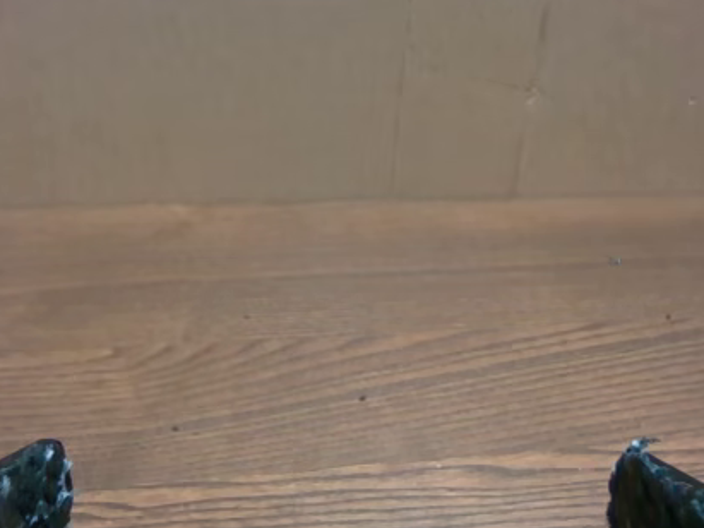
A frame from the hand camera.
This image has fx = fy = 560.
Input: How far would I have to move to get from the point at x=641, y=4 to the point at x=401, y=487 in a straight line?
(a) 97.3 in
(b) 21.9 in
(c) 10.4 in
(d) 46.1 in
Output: b
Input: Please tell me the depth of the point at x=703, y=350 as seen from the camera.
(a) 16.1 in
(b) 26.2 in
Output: a
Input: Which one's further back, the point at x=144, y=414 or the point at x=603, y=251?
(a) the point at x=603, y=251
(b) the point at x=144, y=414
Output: a
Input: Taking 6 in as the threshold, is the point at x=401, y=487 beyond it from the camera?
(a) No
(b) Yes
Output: b
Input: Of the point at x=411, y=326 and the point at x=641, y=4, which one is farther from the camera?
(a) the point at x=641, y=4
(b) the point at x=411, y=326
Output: a
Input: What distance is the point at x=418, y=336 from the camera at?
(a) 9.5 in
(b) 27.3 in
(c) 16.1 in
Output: c
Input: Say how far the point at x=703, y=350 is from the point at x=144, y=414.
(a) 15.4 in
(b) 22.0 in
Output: a
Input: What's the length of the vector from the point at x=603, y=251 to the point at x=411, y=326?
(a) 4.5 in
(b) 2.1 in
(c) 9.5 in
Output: c
